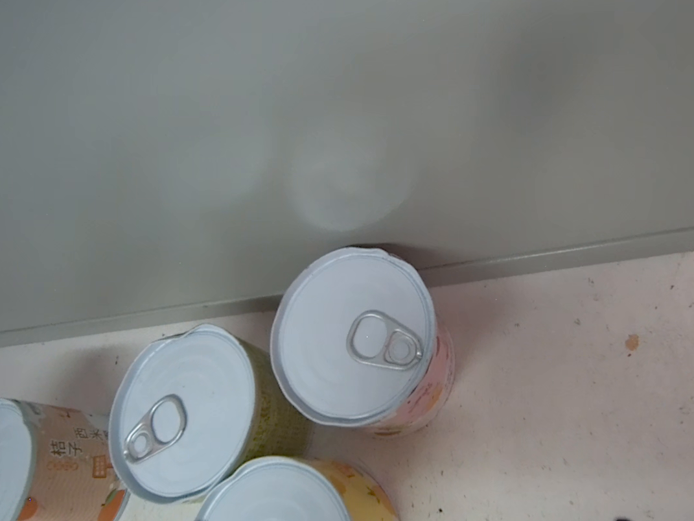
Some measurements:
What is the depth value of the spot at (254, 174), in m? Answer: 0.166
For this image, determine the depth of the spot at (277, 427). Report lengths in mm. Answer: 206
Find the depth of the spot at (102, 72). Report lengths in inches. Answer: 5.1
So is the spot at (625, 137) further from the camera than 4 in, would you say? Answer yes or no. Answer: Yes
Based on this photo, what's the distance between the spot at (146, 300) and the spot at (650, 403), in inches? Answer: 10.9
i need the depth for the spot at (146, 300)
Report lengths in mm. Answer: 276
